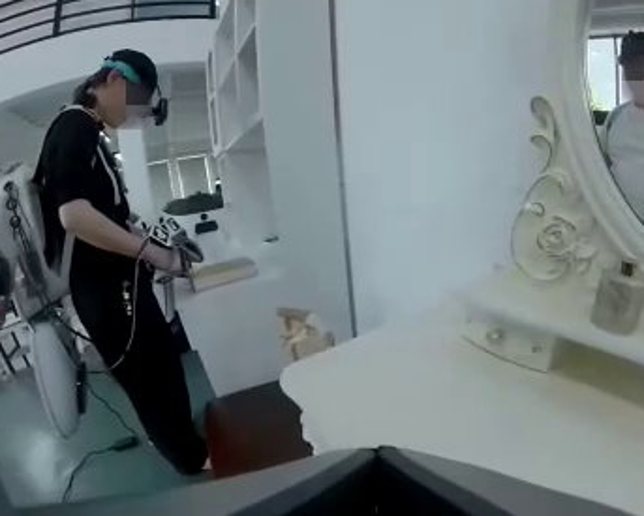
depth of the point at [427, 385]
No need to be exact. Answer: 40 centimetres
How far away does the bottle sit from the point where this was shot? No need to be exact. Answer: 26 centimetres
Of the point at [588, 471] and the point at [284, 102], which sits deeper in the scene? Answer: the point at [284, 102]
